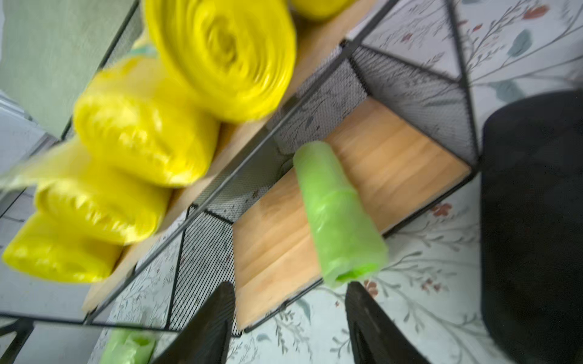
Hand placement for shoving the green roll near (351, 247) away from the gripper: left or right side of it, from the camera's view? Left.
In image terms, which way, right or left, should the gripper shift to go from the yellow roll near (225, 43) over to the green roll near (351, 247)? Right.
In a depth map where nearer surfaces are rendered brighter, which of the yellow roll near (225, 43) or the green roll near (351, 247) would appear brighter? The yellow roll.
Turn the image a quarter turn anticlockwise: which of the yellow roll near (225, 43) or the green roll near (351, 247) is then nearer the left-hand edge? The yellow roll.
